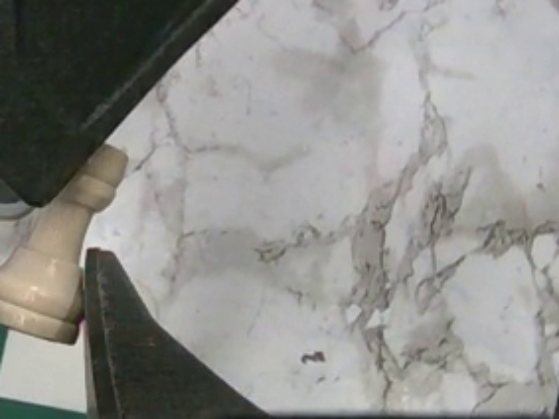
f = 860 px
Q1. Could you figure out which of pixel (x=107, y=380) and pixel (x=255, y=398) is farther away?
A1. Pixel (x=255, y=398).

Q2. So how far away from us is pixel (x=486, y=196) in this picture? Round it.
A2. 41 centimeters.

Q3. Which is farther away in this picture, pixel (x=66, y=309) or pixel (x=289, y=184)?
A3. Pixel (x=289, y=184).

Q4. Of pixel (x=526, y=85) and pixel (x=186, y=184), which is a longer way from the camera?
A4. Pixel (x=526, y=85).

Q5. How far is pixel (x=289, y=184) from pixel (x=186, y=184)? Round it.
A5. 5 centimeters.

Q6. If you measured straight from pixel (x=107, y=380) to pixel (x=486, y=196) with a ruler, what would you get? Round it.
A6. 34 centimeters.

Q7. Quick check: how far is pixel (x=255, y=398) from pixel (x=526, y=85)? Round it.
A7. 20 centimeters.

